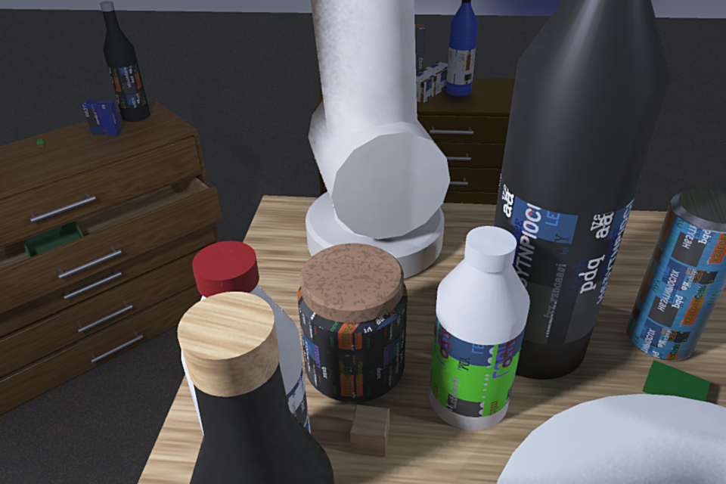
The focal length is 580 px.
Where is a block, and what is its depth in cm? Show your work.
Pixel: (370, 430)
Opposite edges: (366, 454), (372, 407)
Apparent size = √((372 − 366)² + (454 − 407)²) = 47 px
Physical size ≈ 3.2 cm
Distance from the camera = focal length × physical size ÷ apparent size = 580 × 3.2 ÷ 47 = 39.5 cm
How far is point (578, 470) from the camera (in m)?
0.382
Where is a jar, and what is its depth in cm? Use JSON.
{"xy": [353, 321], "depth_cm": 38.8}
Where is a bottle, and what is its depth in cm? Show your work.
Pixel: (478, 332)
Opposite edges: (435, 321), (522, 334)
Apparent size = √((522 − 435)² + (334 − 321)²) = 88 px
Physical size ≈ 5.6 cm
Distance from the camera = focal length × physical size ÷ apparent size = 580 × 5.6 ÷ 88 = 36.9 cm
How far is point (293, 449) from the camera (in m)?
0.214
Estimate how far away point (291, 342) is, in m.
0.304
